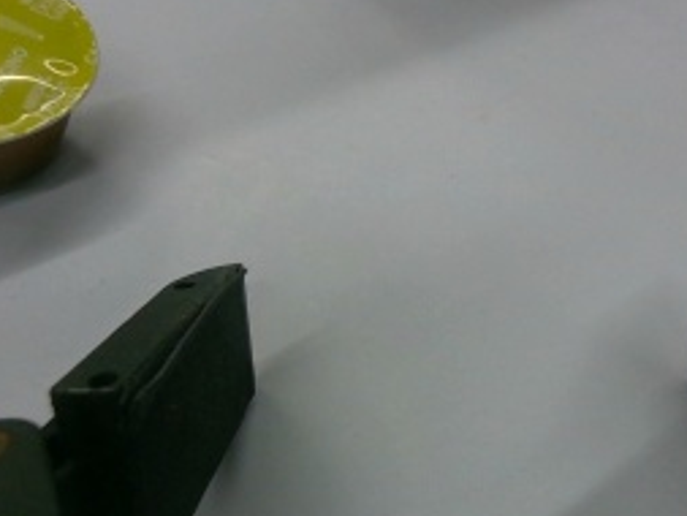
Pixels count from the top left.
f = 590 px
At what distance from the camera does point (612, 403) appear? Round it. 10 cm.
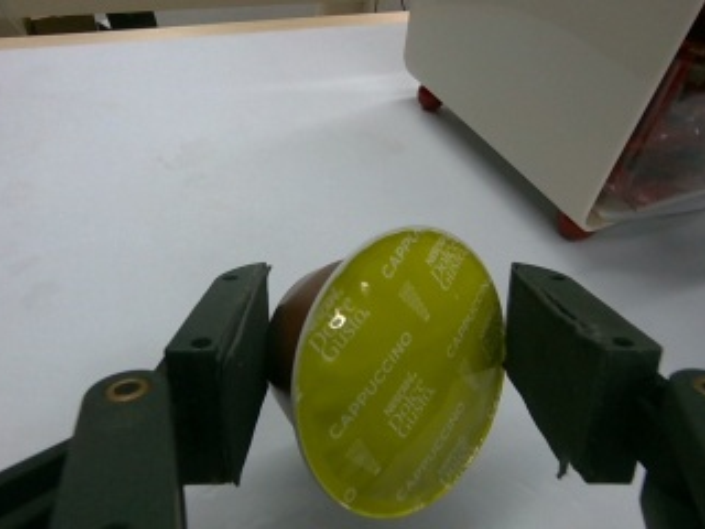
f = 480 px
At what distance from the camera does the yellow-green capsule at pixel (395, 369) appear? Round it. 9 cm.
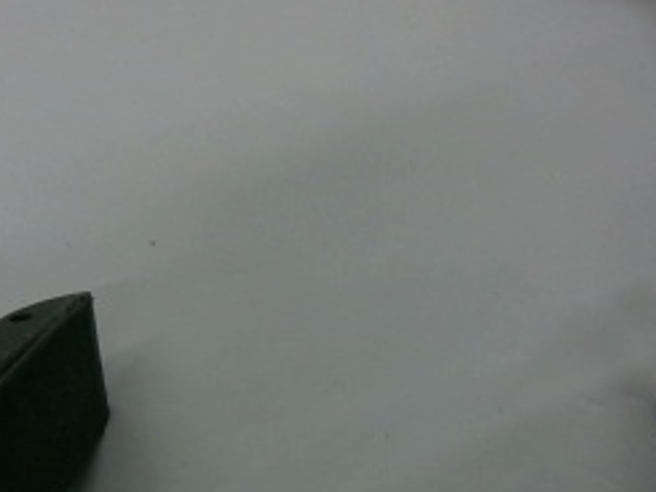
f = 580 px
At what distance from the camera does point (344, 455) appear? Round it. 9 cm.
